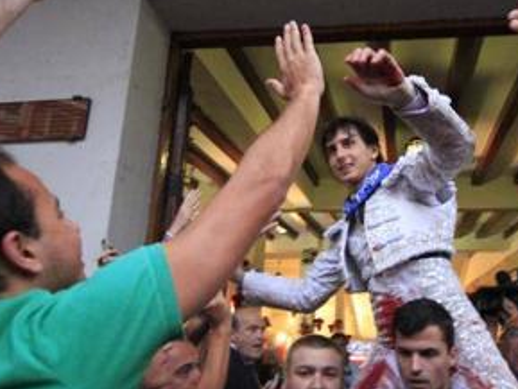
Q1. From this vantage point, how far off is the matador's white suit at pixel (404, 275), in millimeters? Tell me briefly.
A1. The z-distance from the camera to the matador's white suit at pixel (404, 275) is 1936mm.

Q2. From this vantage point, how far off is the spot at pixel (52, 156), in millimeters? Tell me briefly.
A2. The z-distance from the camera to the spot at pixel (52, 156) is 2490mm.

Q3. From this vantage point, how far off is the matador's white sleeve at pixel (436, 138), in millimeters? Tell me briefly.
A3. The z-distance from the camera to the matador's white sleeve at pixel (436, 138) is 1774mm.

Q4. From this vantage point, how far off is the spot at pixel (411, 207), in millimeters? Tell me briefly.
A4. The z-distance from the camera to the spot at pixel (411, 207) is 1952mm.

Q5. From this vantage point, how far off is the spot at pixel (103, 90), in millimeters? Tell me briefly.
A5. The z-distance from the camera to the spot at pixel (103, 90) is 2574mm.

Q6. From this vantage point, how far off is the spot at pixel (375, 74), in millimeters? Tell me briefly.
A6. The z-distance from the camera to the spot at pixel (375, 74) is 1556mm.

